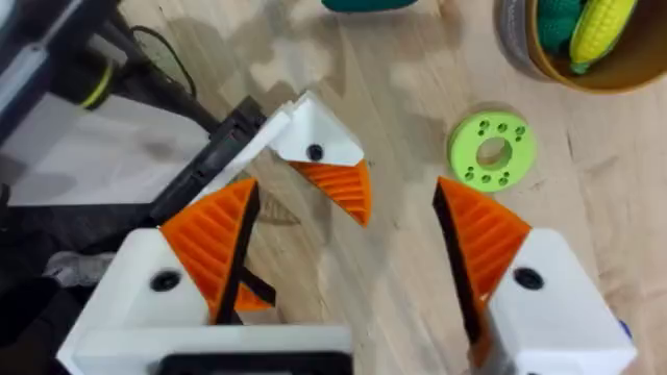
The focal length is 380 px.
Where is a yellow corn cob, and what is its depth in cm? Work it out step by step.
Position in the image: (606, 15)
Opposite edges: (579, 23), (615, 41)
Size in pixels = √((615 - 579)² + (41 - 23)²) = 40 px
True size ≈ 3.2 cm
Depth = focal length × true size / size in pixels = 380 × 3.2 / 40 = 30.4 cm
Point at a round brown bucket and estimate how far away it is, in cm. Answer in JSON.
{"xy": [633, 66], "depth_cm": 31.4}
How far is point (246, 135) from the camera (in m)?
0.228
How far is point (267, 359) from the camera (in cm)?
8.9
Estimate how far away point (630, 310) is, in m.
0.474
